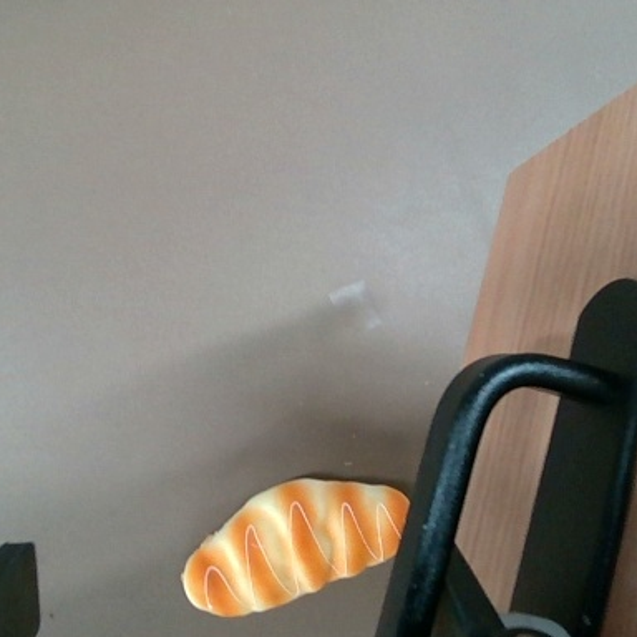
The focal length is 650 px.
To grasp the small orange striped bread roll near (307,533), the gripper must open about 2.3 in.
